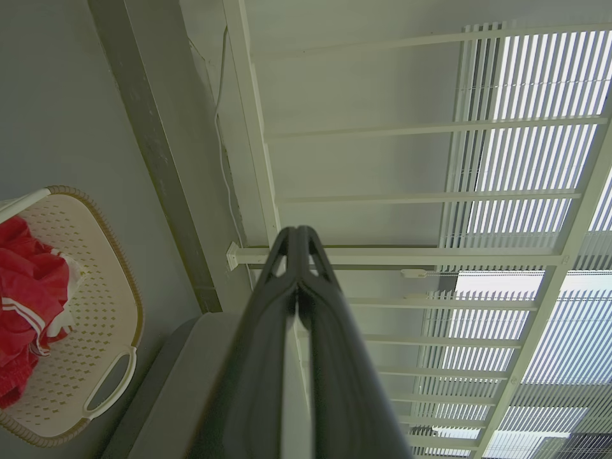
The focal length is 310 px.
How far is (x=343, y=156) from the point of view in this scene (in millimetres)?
1042

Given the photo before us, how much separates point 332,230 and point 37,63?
3.175 feet

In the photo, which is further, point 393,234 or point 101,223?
point 393,234

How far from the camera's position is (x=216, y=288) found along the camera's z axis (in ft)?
2.995

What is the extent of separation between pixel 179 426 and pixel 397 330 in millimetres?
929

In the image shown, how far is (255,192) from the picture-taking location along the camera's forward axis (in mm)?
1119

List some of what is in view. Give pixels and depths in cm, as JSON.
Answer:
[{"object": "basket", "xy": [101, 306], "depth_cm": 47.4}]

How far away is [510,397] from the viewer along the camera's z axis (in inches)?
48.37

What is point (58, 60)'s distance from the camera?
0.467 metres

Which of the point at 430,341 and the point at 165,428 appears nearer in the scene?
the point at 165,428

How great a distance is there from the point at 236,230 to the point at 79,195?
0.729m

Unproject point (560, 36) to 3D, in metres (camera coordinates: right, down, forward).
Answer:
(0.585, -0.443, 0.701)

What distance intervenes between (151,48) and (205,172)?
0.333 meters

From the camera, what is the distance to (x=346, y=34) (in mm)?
823

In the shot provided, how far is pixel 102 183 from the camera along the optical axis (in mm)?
568

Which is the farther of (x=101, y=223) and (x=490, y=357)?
(x=490, y=357)

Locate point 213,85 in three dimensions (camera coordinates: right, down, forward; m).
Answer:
(-0.274, -0.430, 0.889)

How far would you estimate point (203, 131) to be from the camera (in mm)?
840
